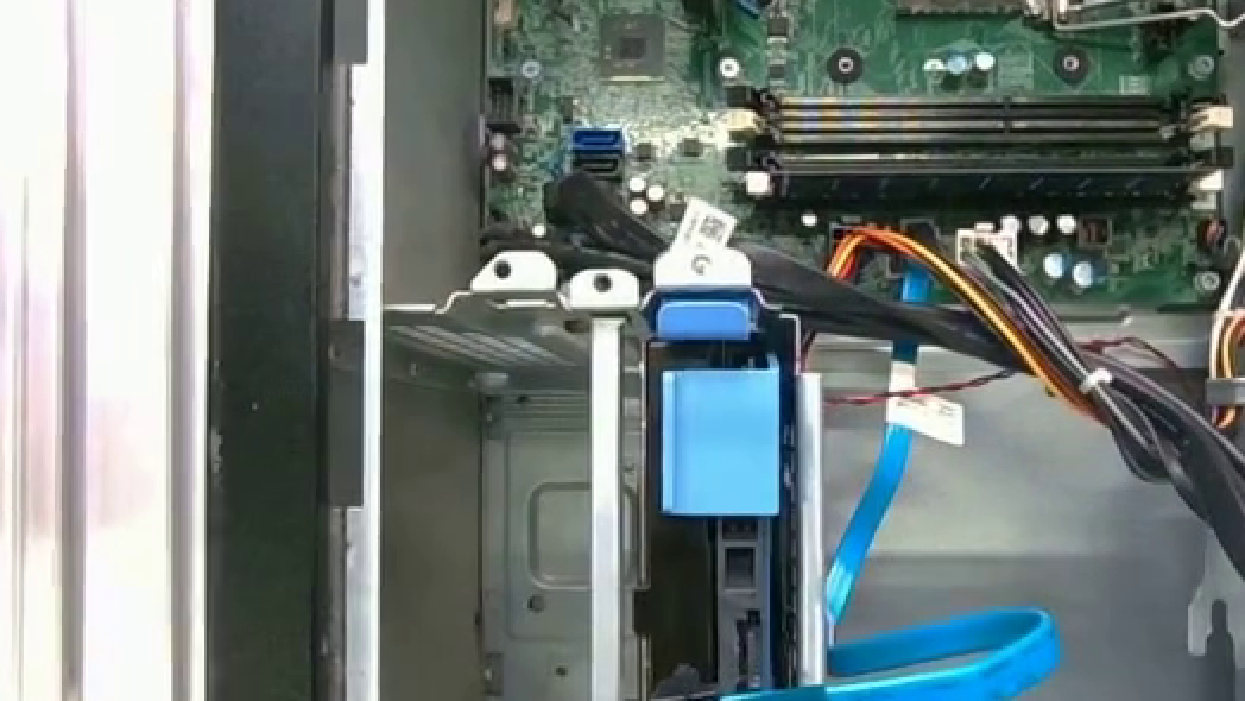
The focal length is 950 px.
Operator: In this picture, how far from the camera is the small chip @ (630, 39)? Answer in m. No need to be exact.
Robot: Approximately 0.31 meters.
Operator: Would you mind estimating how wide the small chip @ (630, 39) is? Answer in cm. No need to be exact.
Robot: Approximately 2 centimeters.
